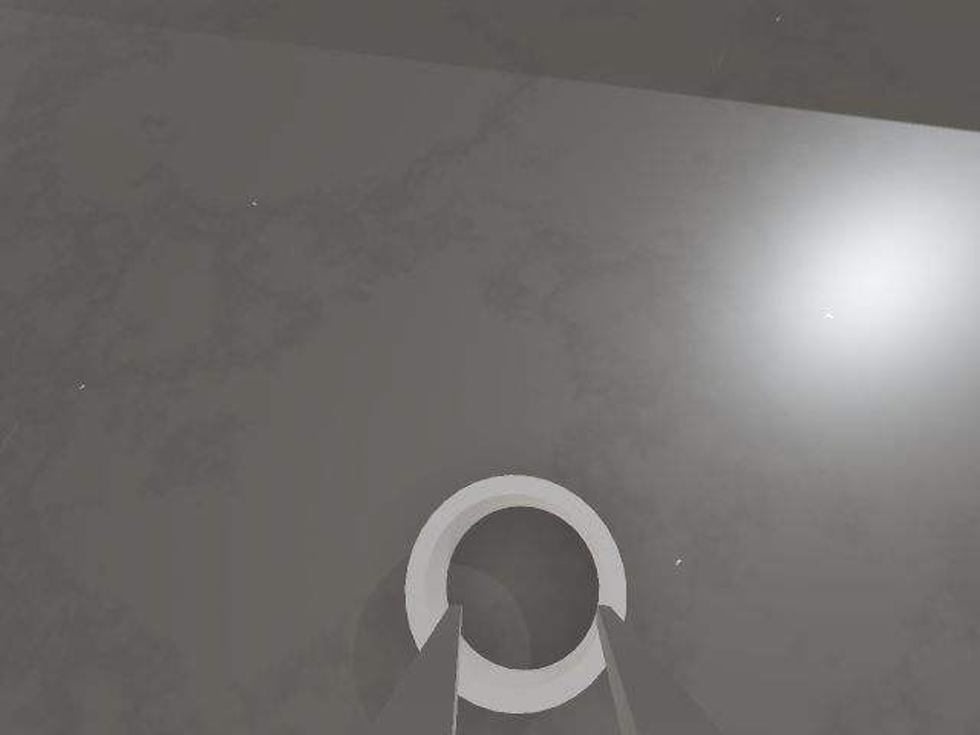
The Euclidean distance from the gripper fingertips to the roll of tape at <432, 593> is 0.137 meters.
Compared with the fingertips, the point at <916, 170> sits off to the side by 0.242 meters to the right.
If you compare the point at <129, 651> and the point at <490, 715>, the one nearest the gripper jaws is the point at <490, 715>.
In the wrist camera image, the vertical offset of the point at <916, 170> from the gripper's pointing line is 0.106 meters up.
